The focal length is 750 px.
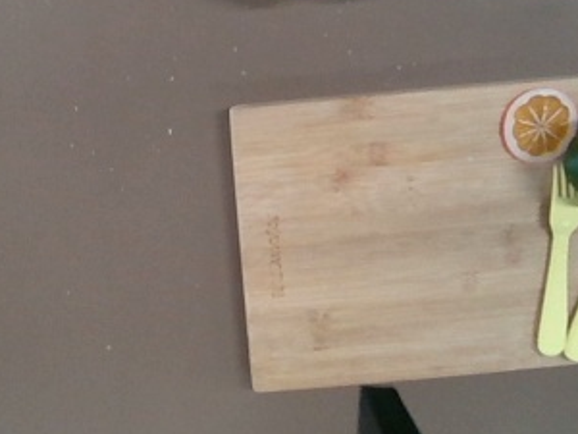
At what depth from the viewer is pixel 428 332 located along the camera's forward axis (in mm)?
633

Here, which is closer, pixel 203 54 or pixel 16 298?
pixel 203 54

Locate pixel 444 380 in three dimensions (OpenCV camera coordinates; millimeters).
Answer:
(127, 135, 662)

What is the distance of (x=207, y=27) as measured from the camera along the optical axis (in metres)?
0.548

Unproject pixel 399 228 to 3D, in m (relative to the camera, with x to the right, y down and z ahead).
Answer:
(0.084, 0.008, 0.601)

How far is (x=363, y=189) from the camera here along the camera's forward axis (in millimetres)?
587

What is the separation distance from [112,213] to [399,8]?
272 mm

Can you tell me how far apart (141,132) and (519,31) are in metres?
0.297

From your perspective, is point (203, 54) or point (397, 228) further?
point (397, 228)

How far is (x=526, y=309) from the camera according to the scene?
635 mm

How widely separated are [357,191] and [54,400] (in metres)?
0.308

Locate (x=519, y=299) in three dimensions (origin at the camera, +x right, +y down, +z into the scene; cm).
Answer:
(18.1, 6.4, 63.2)

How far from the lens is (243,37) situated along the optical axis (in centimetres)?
55.3

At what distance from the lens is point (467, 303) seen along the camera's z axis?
24.73 inches

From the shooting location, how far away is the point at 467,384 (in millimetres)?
666

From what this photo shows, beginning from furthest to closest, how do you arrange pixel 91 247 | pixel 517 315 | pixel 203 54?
pixel 517 315 → pixel 91 247 → pixel 203 54

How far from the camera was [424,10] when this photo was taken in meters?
0.563

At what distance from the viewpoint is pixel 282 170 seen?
576 mm

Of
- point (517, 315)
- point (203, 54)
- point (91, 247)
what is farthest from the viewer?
point (517, 315)

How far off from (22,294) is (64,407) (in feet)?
0.355

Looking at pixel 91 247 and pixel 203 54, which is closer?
pixel 203 54

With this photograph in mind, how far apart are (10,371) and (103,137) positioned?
217 millimetres

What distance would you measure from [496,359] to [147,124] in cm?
34.2
